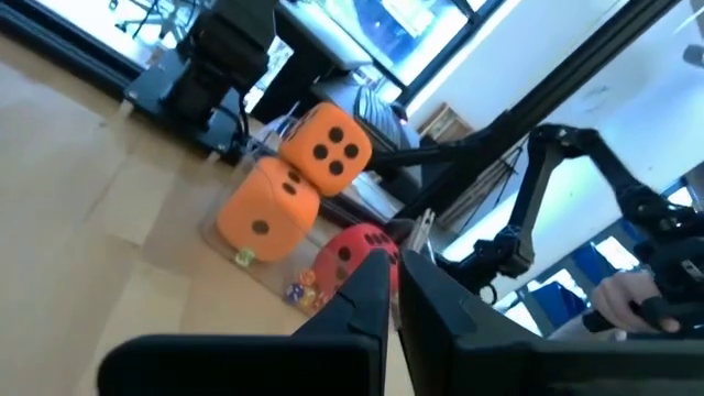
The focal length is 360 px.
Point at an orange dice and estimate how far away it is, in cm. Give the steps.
Pixel: (326, 146)
Opposite edges: (299, 122), (356, 174)
Size in pixels = sqrt((356 - 299)^2 + (174 - 122)^2) = 77 px
Actual size: about 8.8 cm
Distance from the camera = focal length * actual size / size in pixels = 360 * 8.8 / 77 = 41.1 cm
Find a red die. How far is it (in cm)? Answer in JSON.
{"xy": [341, 256], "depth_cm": 41.5}
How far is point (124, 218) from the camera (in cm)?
31.5
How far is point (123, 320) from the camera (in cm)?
25.3
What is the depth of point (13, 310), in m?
0.21
